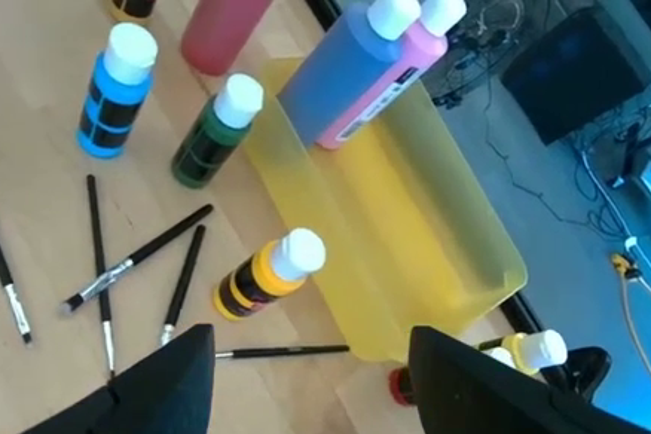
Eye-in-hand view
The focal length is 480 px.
- Left of the end effector or right of it, where's the blue bottle at (121, 81)?
- Left.
- How far off is the green bottle at (231, 110) from the fingertips in each gripper direction, in centimetres?
- 3.7 cm to the left / 3.9 cm up / 22.0 cm forward.
- From fingertips to the yellow tray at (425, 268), what's the distance, in centimetres?
- 39.3 cm.
- Left/right offset of the small yellow paint bottle at (269, 275) with respect to the end effector, in centimetres?
- 1.3 cm to the left.
- To center the gripper's aim on the blue bottle at (121, 81), which vertical direction in the camera picture?
- Up.
